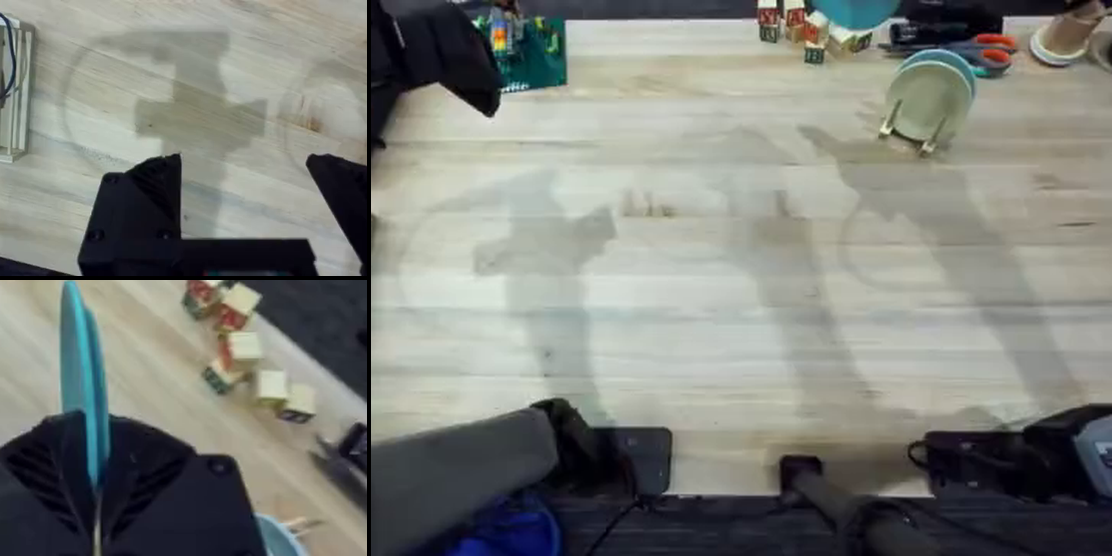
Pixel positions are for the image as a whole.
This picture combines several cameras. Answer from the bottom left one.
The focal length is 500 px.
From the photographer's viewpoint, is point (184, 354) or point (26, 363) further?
point (184, 354)

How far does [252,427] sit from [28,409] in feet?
0.771

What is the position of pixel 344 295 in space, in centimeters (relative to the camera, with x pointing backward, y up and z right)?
(-176.8, 40.9, 52.4)

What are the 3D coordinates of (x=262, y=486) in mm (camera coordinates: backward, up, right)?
(-529, -68, 76)

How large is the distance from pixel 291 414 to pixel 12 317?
0.312m

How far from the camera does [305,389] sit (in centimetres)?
54.2

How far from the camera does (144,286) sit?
0.575 m

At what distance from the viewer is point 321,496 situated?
1.776ft

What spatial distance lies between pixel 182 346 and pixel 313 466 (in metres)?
0.183

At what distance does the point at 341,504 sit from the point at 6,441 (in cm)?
34.1

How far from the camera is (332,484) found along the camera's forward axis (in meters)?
0.549

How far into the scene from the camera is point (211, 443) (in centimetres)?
53.1

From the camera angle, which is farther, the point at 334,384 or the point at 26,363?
the point at 334,384

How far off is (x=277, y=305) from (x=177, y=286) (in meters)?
1.172

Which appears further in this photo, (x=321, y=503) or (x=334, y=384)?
(x=334, y=384)

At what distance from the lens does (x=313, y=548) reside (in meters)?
0.521

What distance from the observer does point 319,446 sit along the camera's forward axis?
1.834ft

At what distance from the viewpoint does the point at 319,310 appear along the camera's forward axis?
172.7 cm

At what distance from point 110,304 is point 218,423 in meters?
0.179

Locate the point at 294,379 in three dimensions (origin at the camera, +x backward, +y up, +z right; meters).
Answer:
(-0.577, 0.043, 0.117)

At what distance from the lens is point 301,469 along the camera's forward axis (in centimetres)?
54.6
